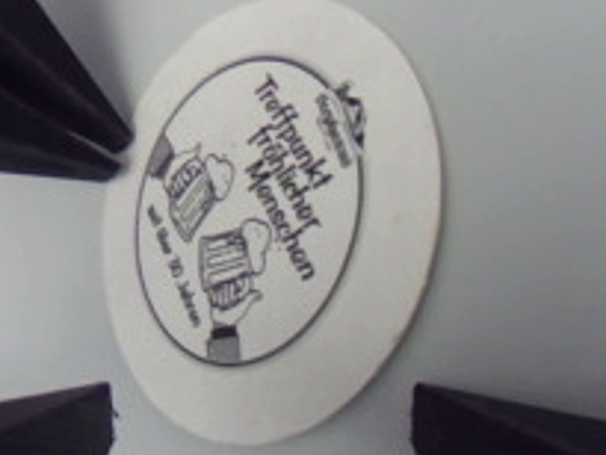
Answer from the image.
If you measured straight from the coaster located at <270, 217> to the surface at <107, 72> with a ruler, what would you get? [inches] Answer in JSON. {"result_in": 3.2}
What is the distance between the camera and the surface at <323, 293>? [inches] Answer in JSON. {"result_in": 5.2}
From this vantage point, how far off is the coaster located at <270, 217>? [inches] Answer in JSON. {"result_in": 5.6}
